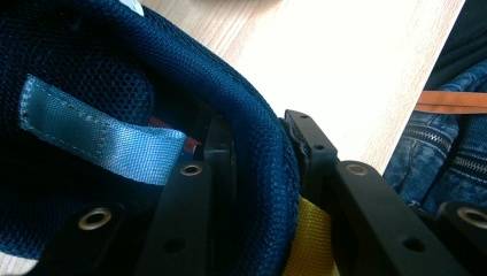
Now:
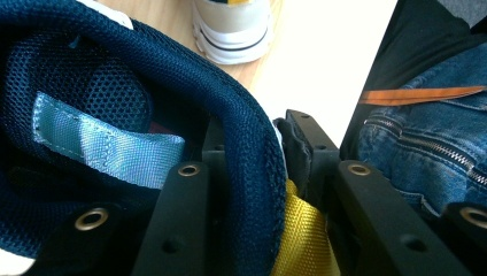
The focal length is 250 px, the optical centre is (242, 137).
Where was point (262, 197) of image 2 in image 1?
moved
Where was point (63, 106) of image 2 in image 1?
moved
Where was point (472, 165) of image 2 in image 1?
out of view
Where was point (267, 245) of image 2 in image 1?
moved
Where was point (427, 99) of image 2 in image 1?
out of view
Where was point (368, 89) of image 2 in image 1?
hidden
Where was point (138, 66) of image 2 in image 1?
moved
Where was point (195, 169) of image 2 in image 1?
on the gripper
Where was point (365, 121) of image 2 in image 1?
hidden
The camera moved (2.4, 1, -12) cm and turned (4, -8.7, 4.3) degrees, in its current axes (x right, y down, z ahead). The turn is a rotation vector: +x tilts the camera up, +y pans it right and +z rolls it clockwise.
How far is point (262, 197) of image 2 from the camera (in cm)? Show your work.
In image 1: it moved, so can't triangulate
Depth ≈ 7.7 cm
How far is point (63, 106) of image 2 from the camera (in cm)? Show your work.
In image 1: it moved, so can't triangulate
Depth ≈ 10.0 cm
